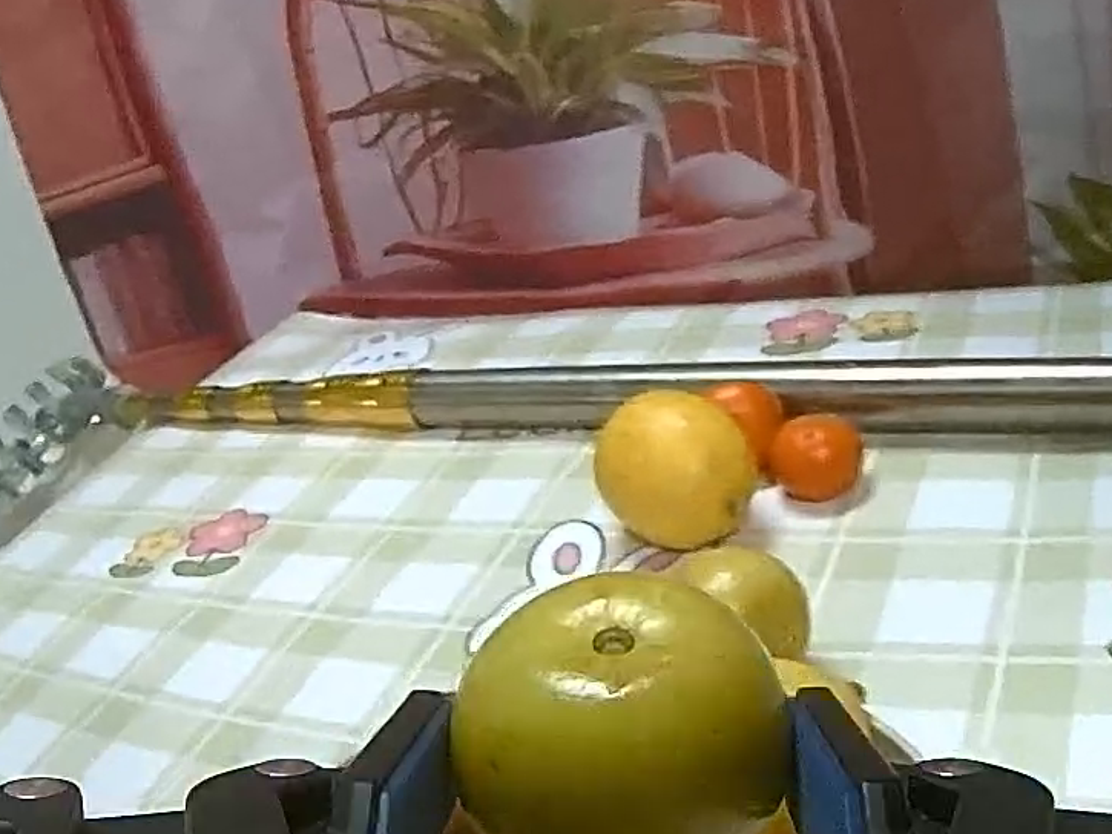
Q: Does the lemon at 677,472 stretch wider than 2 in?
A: yes
